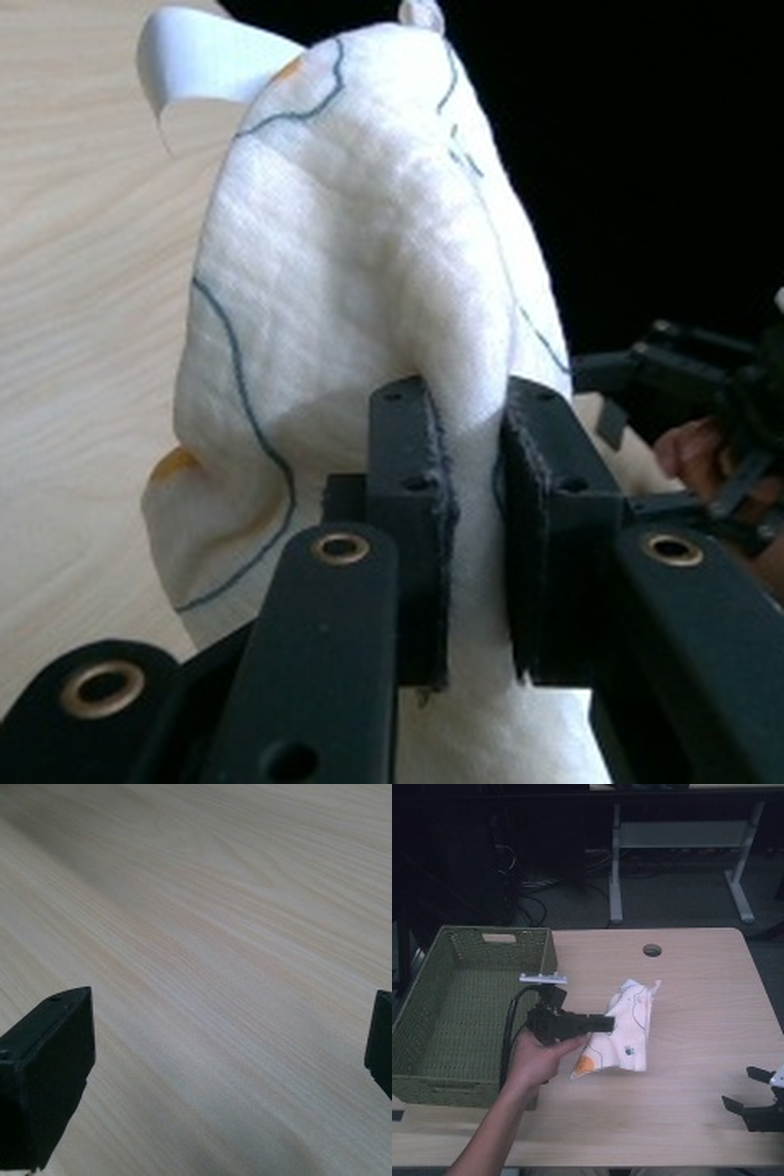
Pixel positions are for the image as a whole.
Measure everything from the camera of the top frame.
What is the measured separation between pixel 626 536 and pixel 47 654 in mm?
196

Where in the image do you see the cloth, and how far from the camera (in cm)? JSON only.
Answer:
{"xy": [361, 279], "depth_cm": 10.7}

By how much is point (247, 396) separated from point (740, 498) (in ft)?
0.93

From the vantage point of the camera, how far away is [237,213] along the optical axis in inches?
4.37

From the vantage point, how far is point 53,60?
366 mm

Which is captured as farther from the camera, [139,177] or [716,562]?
[139,177]

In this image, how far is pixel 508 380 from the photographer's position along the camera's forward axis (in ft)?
0.32

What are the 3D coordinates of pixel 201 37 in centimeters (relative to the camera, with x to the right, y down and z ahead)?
(-3.6, -6.6, 13.2)

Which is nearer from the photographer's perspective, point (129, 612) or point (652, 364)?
point (129, 612)

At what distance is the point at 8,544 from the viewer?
0.22 metres

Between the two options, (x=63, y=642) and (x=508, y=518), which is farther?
(x=63, y=642)

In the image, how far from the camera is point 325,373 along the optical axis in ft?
0.36

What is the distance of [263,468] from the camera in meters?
0.12

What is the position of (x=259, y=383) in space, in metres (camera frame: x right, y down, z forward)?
(-0.020, -0.001, 0.110)

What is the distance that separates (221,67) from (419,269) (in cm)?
6.7

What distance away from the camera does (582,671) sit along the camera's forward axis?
80 mm

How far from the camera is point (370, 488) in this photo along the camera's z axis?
0.258ft

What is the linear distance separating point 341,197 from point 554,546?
0.204ft
